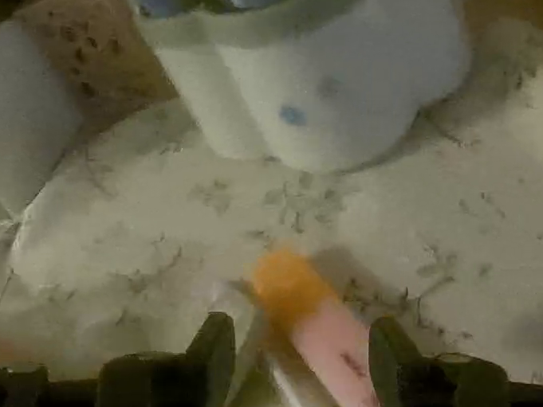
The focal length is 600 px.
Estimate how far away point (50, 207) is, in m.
0.332
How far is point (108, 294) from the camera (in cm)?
27.2
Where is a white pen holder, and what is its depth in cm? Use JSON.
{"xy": [323, 78], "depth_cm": 23.3}
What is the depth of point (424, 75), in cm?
25.8
